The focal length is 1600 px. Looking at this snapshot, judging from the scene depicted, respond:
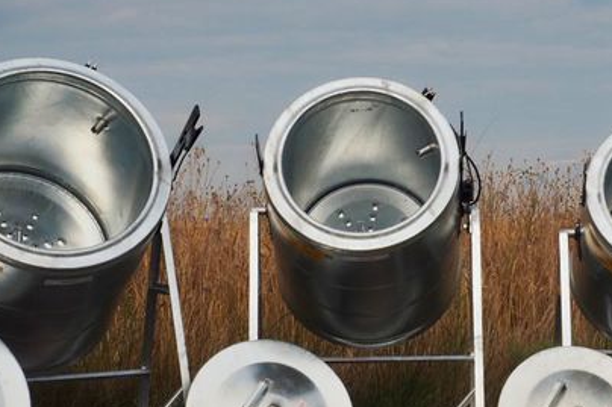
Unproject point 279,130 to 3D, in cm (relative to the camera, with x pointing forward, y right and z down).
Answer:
(755, -12, -34)

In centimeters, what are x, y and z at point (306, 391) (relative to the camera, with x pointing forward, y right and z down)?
(763, 1, 89)

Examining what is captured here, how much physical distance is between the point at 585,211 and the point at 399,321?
1082 mm

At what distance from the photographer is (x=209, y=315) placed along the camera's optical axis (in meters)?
10.5

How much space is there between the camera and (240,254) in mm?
11256

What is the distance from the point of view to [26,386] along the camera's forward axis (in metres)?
7.38

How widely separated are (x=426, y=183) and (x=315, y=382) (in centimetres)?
131

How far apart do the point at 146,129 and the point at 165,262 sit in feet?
2.58

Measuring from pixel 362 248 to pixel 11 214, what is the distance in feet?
6.59

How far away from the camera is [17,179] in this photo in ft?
27.3

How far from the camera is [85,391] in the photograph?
953 cm

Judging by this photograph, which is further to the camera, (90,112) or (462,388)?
(462,388)

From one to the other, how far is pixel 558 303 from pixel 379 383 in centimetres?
149

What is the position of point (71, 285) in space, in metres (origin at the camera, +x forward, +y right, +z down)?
(7.47, -1.07, 0.37)

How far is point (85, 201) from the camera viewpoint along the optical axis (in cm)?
839

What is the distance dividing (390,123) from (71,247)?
1.73 meters

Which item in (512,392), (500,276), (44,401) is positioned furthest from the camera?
(500,276)

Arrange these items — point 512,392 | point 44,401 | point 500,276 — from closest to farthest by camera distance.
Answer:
point 512,392 → point 44,401 → point 500,276

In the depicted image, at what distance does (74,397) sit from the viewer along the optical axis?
9449 millimetres

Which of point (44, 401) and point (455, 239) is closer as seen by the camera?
point (455, 239)

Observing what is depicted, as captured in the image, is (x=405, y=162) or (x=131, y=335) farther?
(x=131, y=335)

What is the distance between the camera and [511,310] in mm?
10965

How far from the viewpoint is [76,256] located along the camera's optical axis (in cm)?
730
